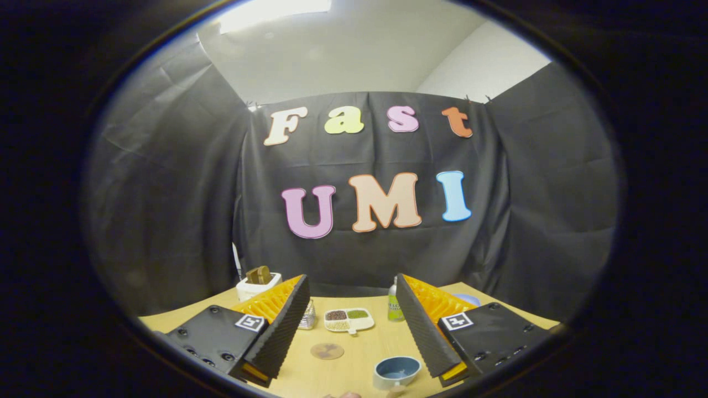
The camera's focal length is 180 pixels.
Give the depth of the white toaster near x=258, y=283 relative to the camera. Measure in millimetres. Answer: about 489 mm
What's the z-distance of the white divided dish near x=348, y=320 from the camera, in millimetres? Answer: about 474 mm
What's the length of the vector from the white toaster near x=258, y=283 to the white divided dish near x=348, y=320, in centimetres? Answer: about 33.1 cm
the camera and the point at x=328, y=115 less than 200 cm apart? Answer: yes
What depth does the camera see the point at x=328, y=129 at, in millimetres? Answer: about 969 mm
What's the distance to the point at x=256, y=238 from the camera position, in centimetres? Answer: about 86.8 cm
